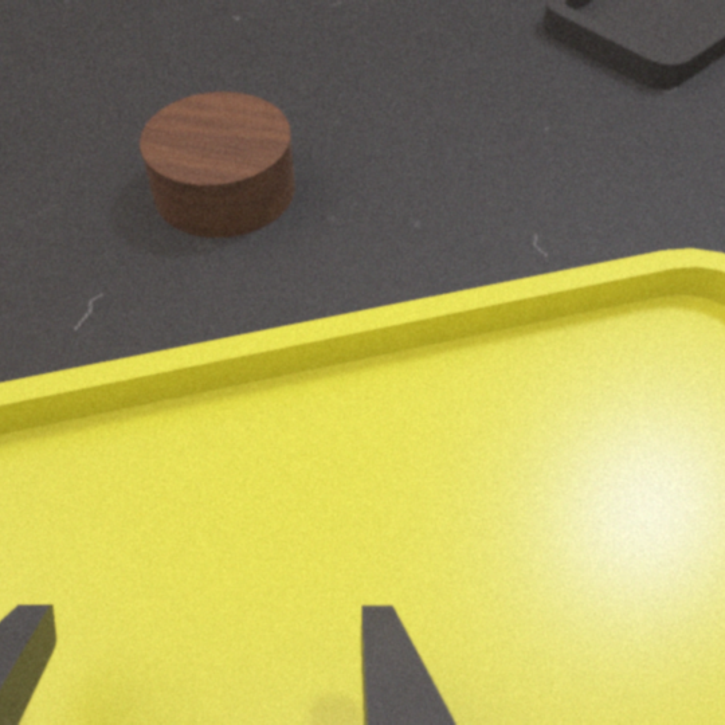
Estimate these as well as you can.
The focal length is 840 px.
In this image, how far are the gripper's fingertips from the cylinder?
5.5 inches

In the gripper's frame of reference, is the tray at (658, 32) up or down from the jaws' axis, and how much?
up by 4.8 inches

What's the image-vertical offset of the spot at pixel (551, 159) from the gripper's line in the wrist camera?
up by 3.1 inches

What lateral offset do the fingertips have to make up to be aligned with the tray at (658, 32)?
right by 6.0 inches

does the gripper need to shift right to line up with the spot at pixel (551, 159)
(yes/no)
yes

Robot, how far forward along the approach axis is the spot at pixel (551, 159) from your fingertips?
5.9 inches

